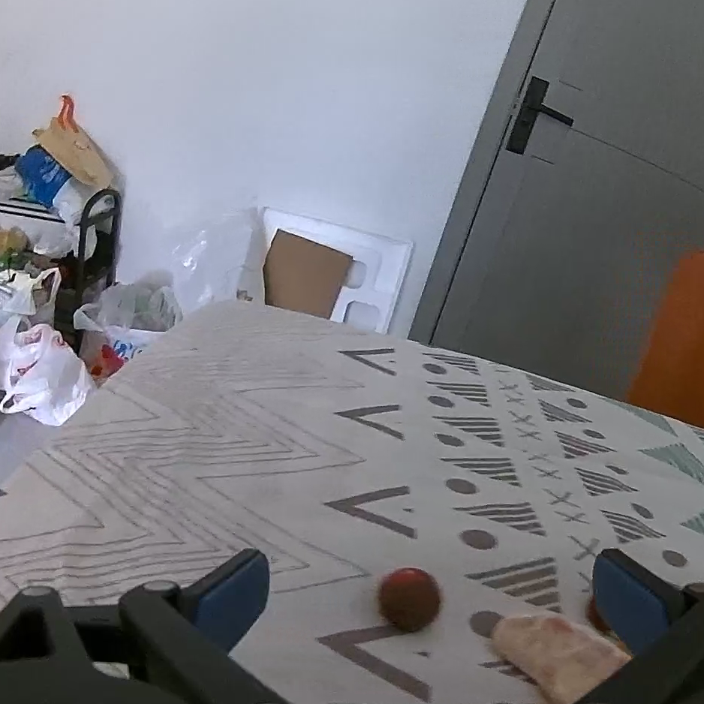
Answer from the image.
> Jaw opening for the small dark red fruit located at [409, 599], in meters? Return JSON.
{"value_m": 0.026}
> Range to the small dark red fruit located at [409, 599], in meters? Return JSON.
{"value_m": 0.211}
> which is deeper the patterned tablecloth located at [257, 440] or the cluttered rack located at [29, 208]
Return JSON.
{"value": "cluttered rack"}
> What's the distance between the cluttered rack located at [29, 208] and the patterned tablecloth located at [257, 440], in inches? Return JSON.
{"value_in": 63.2}
